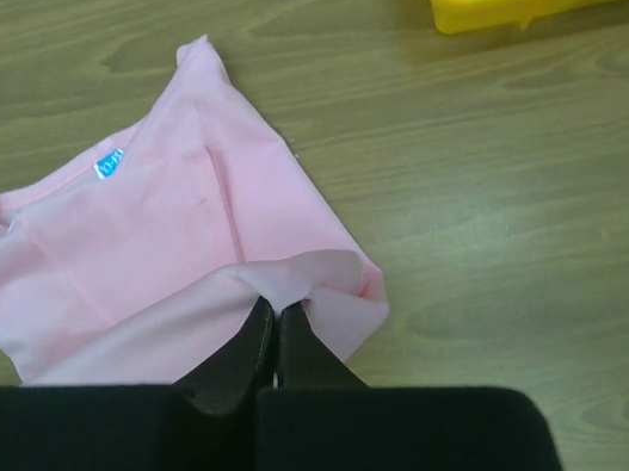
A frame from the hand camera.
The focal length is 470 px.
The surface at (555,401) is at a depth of 28.4 cm.
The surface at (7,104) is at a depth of 33.2 cm.
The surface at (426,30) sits 31.3 cm from the camera.
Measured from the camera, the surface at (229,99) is 30.2 cm away.
